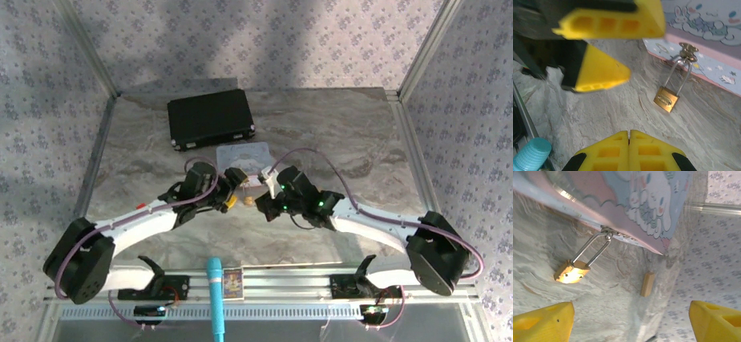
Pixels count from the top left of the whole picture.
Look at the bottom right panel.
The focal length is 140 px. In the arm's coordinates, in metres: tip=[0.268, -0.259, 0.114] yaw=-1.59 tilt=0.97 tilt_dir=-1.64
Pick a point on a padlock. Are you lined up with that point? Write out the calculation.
Padlock: pixel (572, 271)
Going straight down, the gripper lands at: (551, 265)
Offset right in the image ~ 0.010 m
Offset up in the image ~ -0.007 m
Image right, in the arm's axes = (cos(yaw), sin(yaw)) = (cos(-1.59), sin(-1.59)) = (-0.019, -1.000)
Image up, in the arm's axes = (-sin(yaw), cos(yaw)) = (1.000, -0.019)
Move = offset right * image right + offset up * image up = 0.010 * (-0.019, -1.000) + (-0.007) * (1.000, -0.019) = (-0.007, -0.010) m
Goal = tip + move = (0.268, -0.259) + (-0.007, -0.010) = (0.261, -0.269) m
Length of the move = sqrt((-0.007)**2 + (-0.010)**2) = 0.012 m
Lined up (within 0.02 m)? 0.012 < 0.02, so yes
